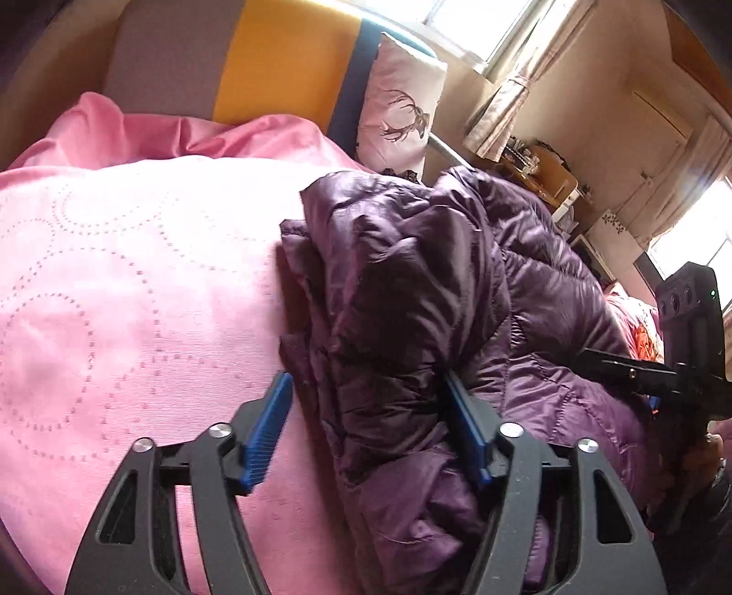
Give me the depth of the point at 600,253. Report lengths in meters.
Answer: The depth is 2.000 meters.
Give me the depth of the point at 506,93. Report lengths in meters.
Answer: The depth is 1.104 meters.
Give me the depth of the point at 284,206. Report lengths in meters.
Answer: The depth is 0.257 meters.
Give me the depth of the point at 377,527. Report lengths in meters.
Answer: The depth is 0.080 meters.
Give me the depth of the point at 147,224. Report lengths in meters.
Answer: The depth is 0.175 meters.
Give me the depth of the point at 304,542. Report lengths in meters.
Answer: The depth is 0.104 meters.
